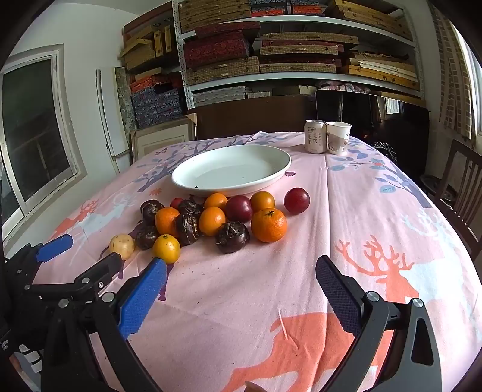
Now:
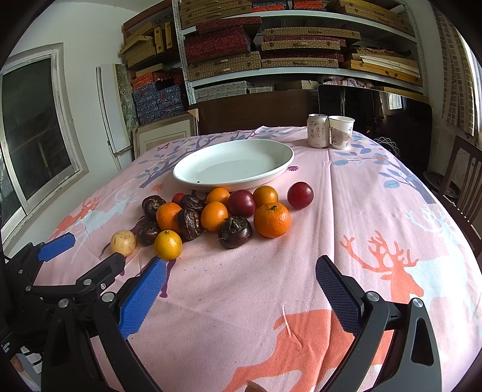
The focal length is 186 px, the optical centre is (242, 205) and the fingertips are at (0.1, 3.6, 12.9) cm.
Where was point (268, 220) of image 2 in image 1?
[265, 225]
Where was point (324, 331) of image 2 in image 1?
[320, 333]
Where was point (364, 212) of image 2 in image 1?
[360, 216]
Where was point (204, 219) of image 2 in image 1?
[202, 224]
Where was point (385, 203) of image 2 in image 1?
[380, 207]
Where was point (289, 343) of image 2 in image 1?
[285, 345]
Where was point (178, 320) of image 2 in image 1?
[176, 323]
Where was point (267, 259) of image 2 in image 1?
[264, 263]
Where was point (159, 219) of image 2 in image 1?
[157, 223]
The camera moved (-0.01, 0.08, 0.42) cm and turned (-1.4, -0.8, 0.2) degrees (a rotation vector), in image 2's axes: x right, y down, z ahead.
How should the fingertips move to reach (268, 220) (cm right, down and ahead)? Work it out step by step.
Match in image 1: (265, 225)
Lens distortion: small
Without the rotation = (265, 225) rotated by (1.4, 0.8, -0.2) degrees = (268, 220)
Parallax in x = 268 − 268 = 0 px, too small to triangulate
Estimated depth ≈ 21.2 cm
Right of the camera = (x − centre x) × depth / focal length = (268 − 242) × 21.2 / 186 = 3.0 cm
Down from the camera = (y − centre y) × depth / focal length = (220 − 205) × 21.2 / 186 = 1.7 cm
From the fingertips = (right, down, depth) − fingertips = (3.0, 1.7, 21.2) − (0.1, 3.6, 12.9) = (2.9, -1.9, 8.3) cm
Between the fingers? no
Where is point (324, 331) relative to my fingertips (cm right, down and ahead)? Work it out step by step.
Match in image 1: (320, 333)
Lens distortion: too large to triangulate
Estimated depth ≈ 11.6 cm
Right of the camera ≈ 6.8 cm
Down from the camera ≈ 10.3 cm
From the fingertips = (right, down, depth) − fingertips = (6.8, 10.3, 11.6) − (0.1, 3.6, 12.9) = (6.7, 6.7, -1.3) cm
Between the fingers? no
